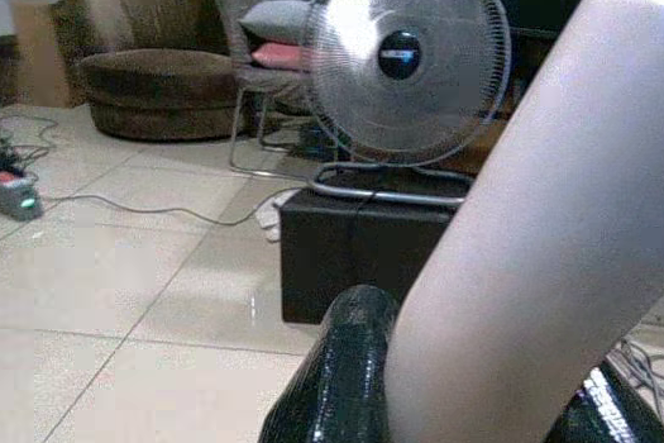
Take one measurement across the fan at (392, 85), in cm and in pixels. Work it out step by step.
Actual span ~ 40.0 cm
Opposite edges: (306, 85), (505, 85)
Apparent span = 505 - 306 = 199 px
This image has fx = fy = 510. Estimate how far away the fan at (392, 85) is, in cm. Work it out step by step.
Depth = focal length * actual span / apparent span = 510 * 40.0 / 199 = 102.5 cm
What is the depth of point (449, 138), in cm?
104.8
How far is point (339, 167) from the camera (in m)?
1.239
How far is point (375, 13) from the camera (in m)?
0.999
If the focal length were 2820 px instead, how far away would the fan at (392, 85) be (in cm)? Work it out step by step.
Depth = focal length * actual span / apparent span = 2820 * 40.0 / 199 = 566.8 cm
